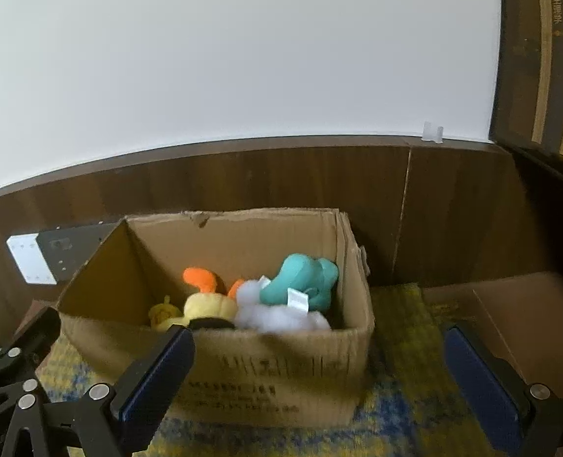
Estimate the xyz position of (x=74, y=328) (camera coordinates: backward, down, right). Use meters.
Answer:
(-0.175, 0.069, -0.154)

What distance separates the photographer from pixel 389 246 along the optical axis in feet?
1.161

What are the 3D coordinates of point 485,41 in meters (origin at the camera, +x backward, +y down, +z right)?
(-0.257, -0.237, 0.239)

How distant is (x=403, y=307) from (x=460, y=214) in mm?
139

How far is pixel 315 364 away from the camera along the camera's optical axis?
0.169m

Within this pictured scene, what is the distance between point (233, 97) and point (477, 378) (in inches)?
12.69

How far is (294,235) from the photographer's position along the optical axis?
0.964 feet

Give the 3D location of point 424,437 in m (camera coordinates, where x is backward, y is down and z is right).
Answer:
(-0.207, 0.193, 0.126)

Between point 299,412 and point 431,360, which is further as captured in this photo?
point 431,360

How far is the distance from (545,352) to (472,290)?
0.150 meters

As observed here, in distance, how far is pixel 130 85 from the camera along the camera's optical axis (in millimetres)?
291

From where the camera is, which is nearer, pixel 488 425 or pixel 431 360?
pixel 488 425

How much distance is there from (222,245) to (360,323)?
0.560 feet

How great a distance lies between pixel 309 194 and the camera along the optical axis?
1.046 ft

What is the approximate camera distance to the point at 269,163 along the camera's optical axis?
0.988 ft

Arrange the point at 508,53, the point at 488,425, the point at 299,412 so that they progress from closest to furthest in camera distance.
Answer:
the point at 488,425 < the point at 299,412 < the point at 508,53

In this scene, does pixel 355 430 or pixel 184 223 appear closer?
pixel 355 430

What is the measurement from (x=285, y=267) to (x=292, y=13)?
259 mm

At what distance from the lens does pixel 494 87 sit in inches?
11.31

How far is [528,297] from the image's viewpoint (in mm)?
347

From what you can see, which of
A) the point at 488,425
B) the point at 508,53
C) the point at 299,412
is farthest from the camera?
the point at 508,53

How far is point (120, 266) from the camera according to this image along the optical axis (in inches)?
11.15

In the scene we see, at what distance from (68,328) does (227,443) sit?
17.0 cm
